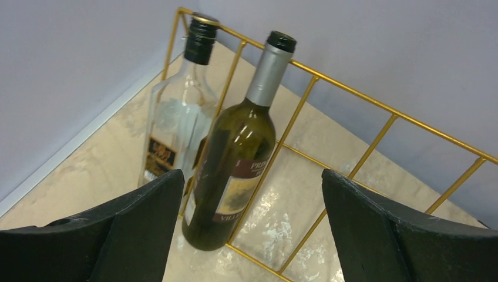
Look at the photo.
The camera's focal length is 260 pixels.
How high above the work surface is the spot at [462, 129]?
4.5 in
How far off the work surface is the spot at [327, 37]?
4.9 in
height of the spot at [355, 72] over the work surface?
3.7 in
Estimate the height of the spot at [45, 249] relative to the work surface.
14.5 in
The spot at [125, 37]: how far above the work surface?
3.1 in
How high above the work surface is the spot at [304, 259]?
0.0 in
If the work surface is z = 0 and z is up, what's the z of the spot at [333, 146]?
0.0 in
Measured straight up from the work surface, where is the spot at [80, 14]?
5.9 in
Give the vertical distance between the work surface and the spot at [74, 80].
2.9 in
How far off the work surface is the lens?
16.6 in
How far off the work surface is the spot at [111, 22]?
4.5 in
